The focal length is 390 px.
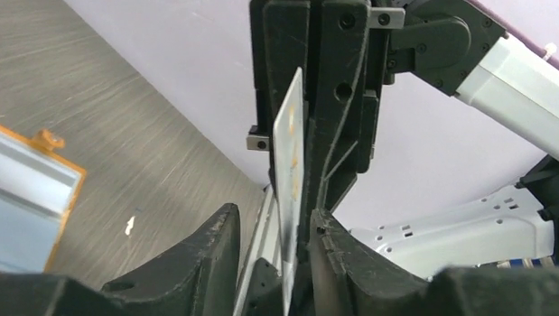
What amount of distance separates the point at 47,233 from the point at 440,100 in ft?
1.921

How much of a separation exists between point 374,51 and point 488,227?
0.248 metres

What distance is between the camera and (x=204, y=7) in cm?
61.4

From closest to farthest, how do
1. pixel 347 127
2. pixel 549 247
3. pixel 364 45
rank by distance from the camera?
1. pixel 364 45
2. pixel 347 127
3. pixel 549 247

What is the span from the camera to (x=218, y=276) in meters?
0.093

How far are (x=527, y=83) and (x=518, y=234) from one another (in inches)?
6.03

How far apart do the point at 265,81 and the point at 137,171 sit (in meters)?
0.330

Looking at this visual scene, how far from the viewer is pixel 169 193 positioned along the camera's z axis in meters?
0.507

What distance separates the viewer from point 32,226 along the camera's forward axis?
0.326 m

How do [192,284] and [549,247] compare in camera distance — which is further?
[549,247]

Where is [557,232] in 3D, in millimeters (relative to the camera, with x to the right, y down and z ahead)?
(257, 69, 355)

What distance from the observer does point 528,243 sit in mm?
364

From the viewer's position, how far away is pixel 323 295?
0.313 feet

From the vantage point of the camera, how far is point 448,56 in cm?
26.0

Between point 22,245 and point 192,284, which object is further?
point 22,245

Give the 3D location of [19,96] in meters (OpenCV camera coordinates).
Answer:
(-0.281, -0.067, 0.419)

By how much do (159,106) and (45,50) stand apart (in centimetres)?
17.4

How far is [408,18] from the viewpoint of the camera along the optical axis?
254mm

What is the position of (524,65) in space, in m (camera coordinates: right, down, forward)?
(0.176, -0.067, 0.280)

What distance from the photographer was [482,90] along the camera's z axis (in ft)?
0.947

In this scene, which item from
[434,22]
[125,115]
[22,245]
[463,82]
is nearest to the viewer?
[434,22]

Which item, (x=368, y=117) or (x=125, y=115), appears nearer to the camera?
(x=368, y=117)

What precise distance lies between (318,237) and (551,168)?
0.365 m
